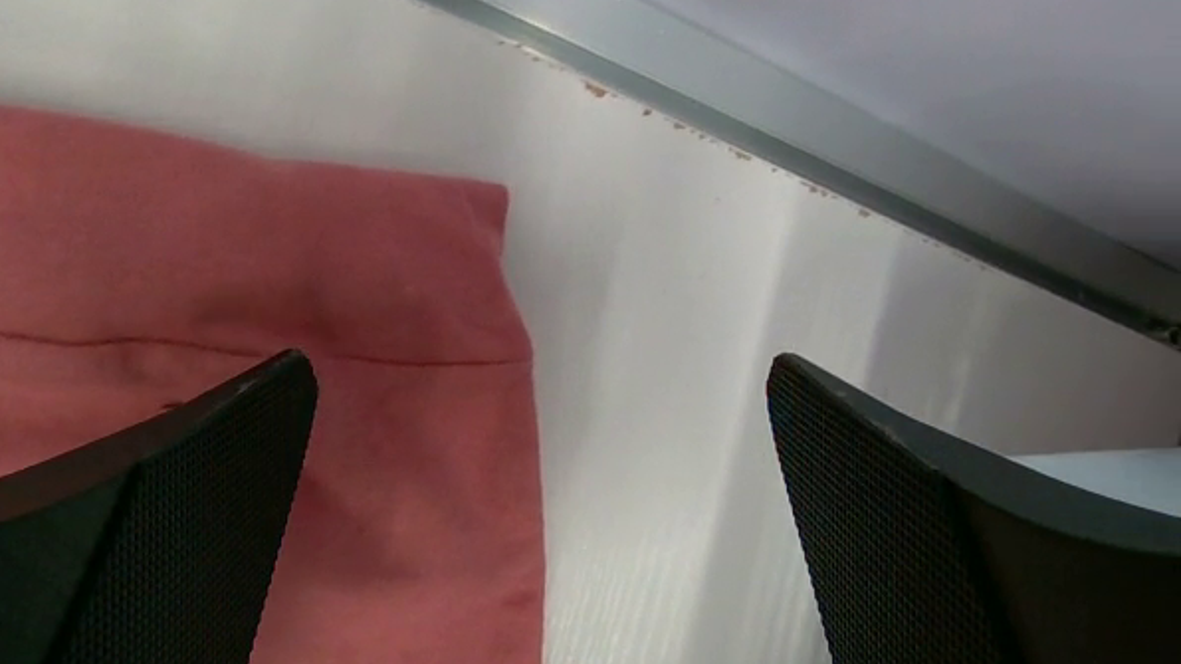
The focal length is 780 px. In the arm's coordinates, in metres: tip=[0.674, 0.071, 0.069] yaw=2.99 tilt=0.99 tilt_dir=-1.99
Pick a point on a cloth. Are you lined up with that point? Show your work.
Cloth: at (107, 268)
Where the gripper would land if it went straight down: (472, 361)
Error right in the picture ≈ -0.079 m
Error up in the picture ≈ 0.019 m
Picture right, in the arm's axes = (cos(yaw), sin(yaw)) = (cos(2.99), sin(2.99)) = (-0.989, 0.151)
Picture up, in the arm's axes = (-sin(yaw), cos(yaw)) = (-0.151, -0.989)
Move = error right × picture right + error up × picture up = -0.079 × (-0.989, 0.151) + 0.019 × (-0.151, -0.989) = (0.075, -0.031) m
New position = tip + move = (0.674, 0.071) + (0.075, -0.031) = (0.749, 0.040) m
Distance to move = √(0.075² + (-0.031)²) = 0.081 m
Lined up (within 0.02 m)? 0.081 ≥ 0.02, so no
